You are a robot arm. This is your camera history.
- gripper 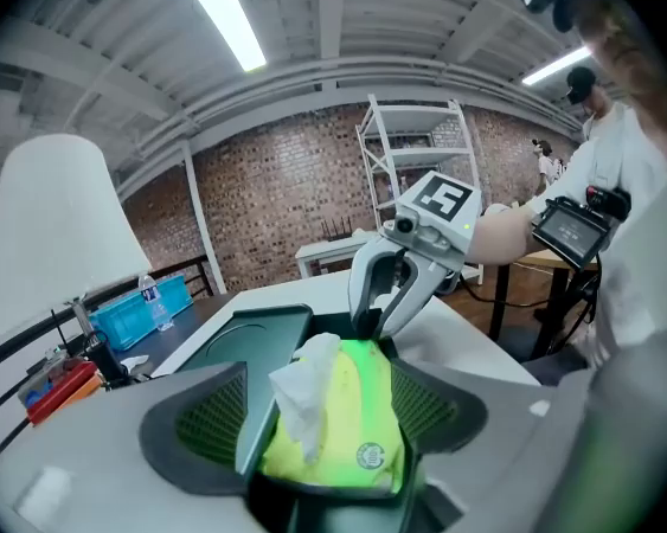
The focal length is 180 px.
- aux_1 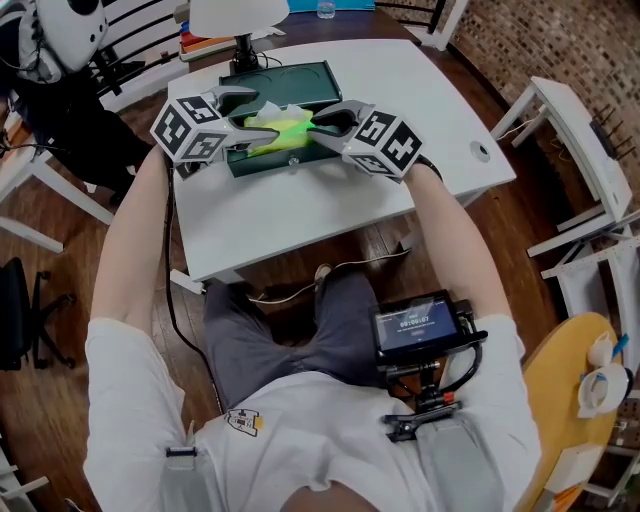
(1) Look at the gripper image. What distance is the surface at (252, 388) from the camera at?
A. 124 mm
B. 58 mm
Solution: A
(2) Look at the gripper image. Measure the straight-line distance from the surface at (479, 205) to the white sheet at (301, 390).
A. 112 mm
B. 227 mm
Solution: B
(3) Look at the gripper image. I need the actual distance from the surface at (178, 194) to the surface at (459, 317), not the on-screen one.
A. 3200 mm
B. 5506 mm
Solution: A
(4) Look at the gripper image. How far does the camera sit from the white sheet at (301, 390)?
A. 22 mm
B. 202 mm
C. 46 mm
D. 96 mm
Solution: D
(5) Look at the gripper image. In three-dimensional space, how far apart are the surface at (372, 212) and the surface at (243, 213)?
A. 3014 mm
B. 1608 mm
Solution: B
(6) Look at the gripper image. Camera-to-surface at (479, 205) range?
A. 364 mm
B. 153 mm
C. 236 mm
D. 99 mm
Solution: B
